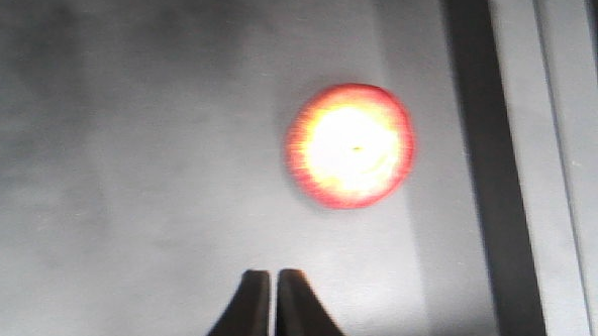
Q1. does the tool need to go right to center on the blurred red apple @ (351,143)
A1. yes

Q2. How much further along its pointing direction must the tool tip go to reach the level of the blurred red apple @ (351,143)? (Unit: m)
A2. 0.175 m

